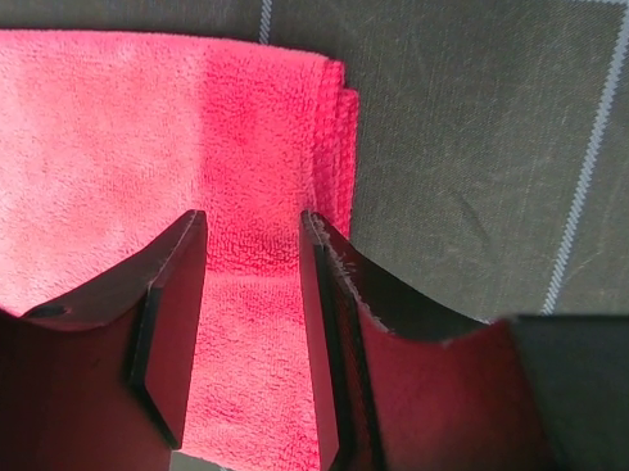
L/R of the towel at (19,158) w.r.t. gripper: left
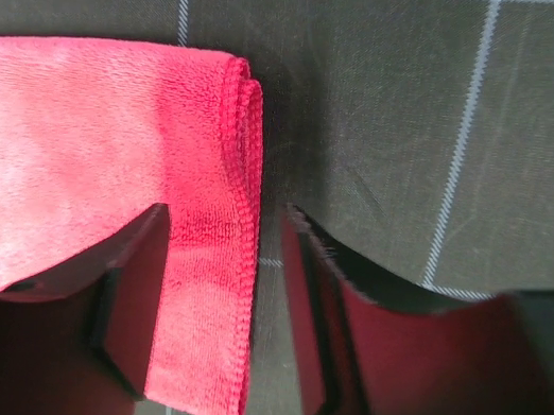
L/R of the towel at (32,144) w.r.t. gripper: left
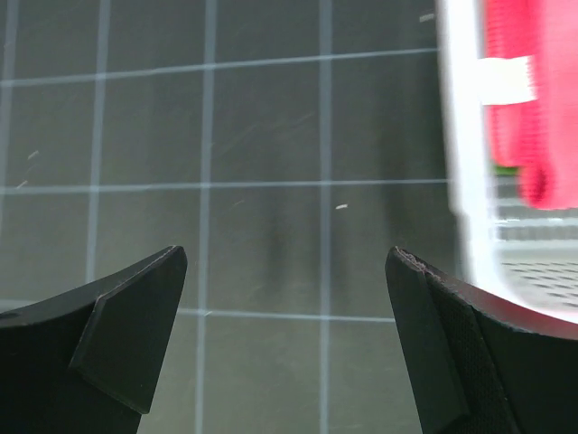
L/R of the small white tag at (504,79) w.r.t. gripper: right
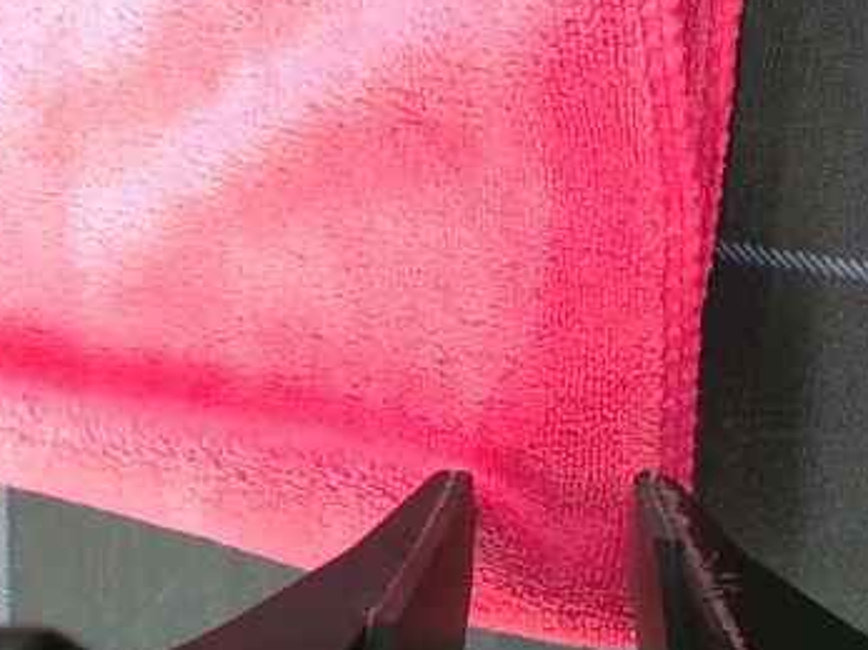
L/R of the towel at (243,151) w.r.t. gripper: left
